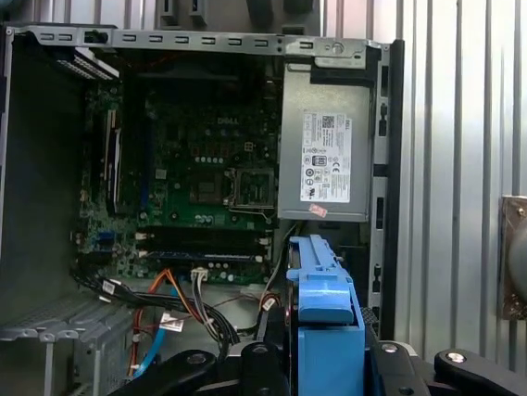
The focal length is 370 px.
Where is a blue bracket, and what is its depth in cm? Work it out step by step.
Position in the image: (330, 317)
Endpoints: (299, 321), (361, 315)
Size in the image = √((361 - 299)² + (321 - 315)²) = 62 px
Real size ≈ 2.2 cm
Depth = focal length × real size / size in the image = 370 × 2.2 / 62 = 13.1 cm
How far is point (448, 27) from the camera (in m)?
0.49
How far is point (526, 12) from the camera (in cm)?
49.0
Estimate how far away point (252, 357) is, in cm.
10.7
